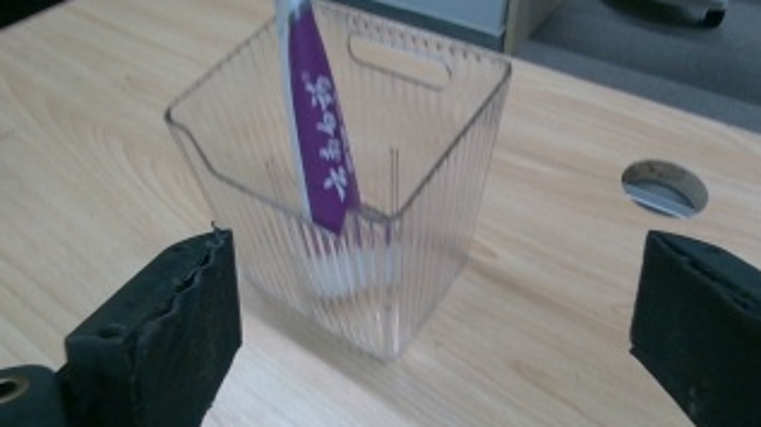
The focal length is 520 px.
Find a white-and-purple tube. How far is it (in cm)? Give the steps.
Position in the image: (325, 164)
Endpoints: (287, 87), (332, 79)
Apparent span = sqrt((332 - 287)^2 + (87 - 79)^2) = 46 px
True span: about 1.9 cm
Depth = focal length * true span / apparent span = 520 * 1.9 / 46 = 21.5 cm
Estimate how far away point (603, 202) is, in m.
0.310
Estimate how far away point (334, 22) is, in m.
0.235
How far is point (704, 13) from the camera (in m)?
1.646
